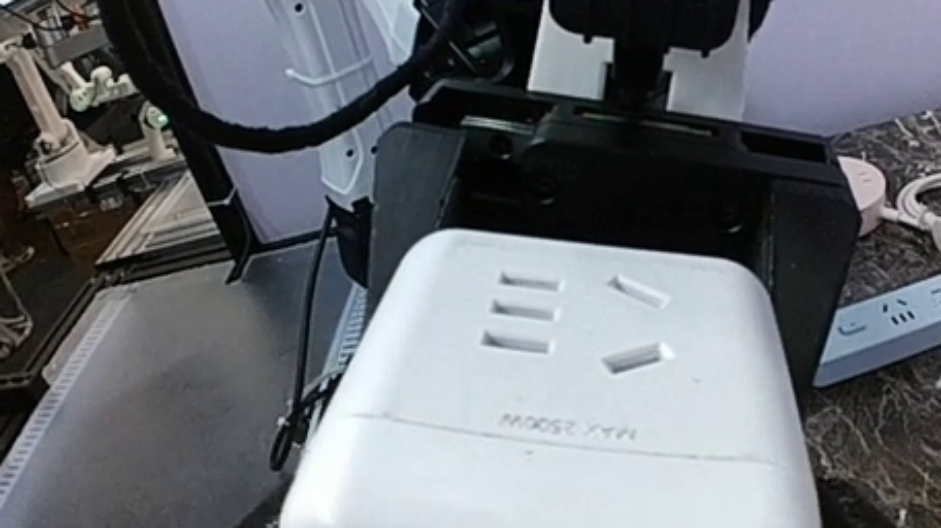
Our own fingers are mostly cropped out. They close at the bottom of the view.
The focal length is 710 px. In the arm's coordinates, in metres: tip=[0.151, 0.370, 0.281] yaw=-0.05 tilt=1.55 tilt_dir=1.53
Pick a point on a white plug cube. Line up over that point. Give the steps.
White plug cube: pixel (556, 460)
Going straight down, the gripper lands at: (568, 521)
Offset right in the image: about 0.006 m
Offset up in the image: about -0.016 m, after correcting for the viewing angle (in raw pixels, the point is above the landing spot)
Image right, in the arm's axes = (cos(yaw), sin(yaw)) = (cos(-0.05), sin(-0.05)) = (0.999, -0.050)
Image up, in the arm's axes = (-sin(yaw), cos(yaw)) = (0.050, 0.999)
Move = offset right * image right + offset up * image up = 0.006 * (0.999, -0.050) + (-0.016) * (0.050, 0.999) = (0.005, -0.016) m
New position = tip + move = (0.151, 0.370) + (0.005, -0.016) = (0.156, 0.354) m
Length of the move = sqrt(0.005^2 + (-0.016)^2) = 0.017 m
Already lined up (within 0.02 m)? 0.017 < 0.02, so yes
